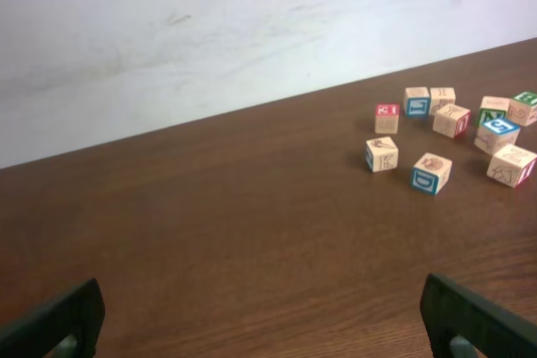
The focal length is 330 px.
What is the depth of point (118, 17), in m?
0.48
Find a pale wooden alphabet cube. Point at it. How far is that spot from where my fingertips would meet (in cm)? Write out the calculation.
Where the fingertips would meet: at (260, 293), depth ≈ 9.5 cm
Pale wooden alphabet cube: at (514, 160), depth ≈ 34.1 cm
Ahead = object depth − fingertip depth = 34.1 − 9.5 = 24.6 cm
Right of the fingertips ≈ 26.7 cm
Down from the fingertips ≈ -5.2 cm
Distance = √(ahead² + right² + down²) = √(24.6² + 26.7² + (-5.2)²) = 36.7 cm
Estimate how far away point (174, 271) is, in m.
0.35
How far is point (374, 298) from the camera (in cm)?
29.2
